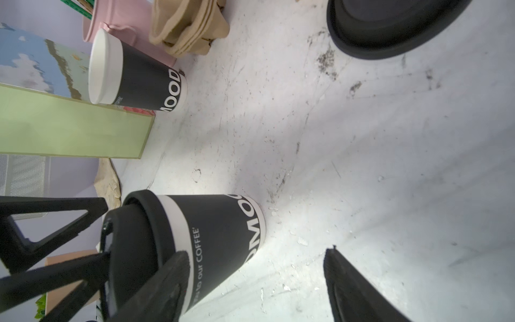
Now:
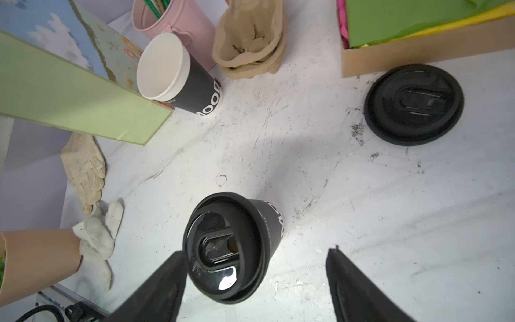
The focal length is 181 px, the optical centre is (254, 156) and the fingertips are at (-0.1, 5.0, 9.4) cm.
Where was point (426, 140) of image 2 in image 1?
[433, 30]
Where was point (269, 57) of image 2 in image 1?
[197, 10]
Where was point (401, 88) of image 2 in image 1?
out of view
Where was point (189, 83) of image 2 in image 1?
[129, 77]
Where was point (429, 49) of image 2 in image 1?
out of view
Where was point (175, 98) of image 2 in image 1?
[119, 97]
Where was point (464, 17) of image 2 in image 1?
out of view
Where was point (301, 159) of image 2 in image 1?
[266, 125]
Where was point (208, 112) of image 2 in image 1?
[173, 105]
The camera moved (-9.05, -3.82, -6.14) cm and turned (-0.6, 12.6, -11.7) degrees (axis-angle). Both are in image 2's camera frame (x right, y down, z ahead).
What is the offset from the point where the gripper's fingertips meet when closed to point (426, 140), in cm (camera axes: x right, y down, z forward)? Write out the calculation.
In image 1: (433, 30)
Lens distortion: small
With the camera's turn undone = (433, 30) rotated by (0.6, -12.6, 11.7) degrees = (385, 78)
Parallax in y = 78 - 140 = -62 px
Pixels from centre = 78 - 156 = -78 px
Depth = (focal length * move down - pixels from centre * move ahead) / parallax = (181 * (-3.82) - (-78) * (-6.14)) / (-62) = (-691.42 - 478.92) / (-62) = -1170.34 / (-62) = 18.9 cm
Right of the camera ~ 18.0 cm
Down from the camera ~ -1.5 cm
From the fingertips = (right, down, depth) - fingertips = (18.0, -1.5, 18.9) - (-0.1, 5.0, 9.4) = (18.1, -6.5, 9.5) cm
Would closing now pinch that exact spot? no
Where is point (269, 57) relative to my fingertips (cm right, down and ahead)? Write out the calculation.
In image 1: (197, 10)
Lens distortion: small
With the camera's turn undone = (197, 10) rotated by (0.6, -12.6, 11.7) degrees = (184, -19)
Parallax in x = 184 - 269 = -85 px
Pixels from centre = 184 - 254 = -70 px
Depth = (focal length * move right - pixels from centre * move ahead) / parallax = (181 * (-9.05) - (-70) * (-6.14)) / (-85) = (-1638.05 - 429.8) / (-85) = -2067.85 / (-85) = 24.3 cm
Right of the camera ~ 2.1 cm
Down from the camera ~ -12.4 cm
From the fingertips = (right, down, depth) - fingertips = (2.1, -12.4, 24.3) - (-0.1, 5.0, 9.4) = (2.2, -17.4, 14.9) cm
Would closing now pinch that exact spot? no
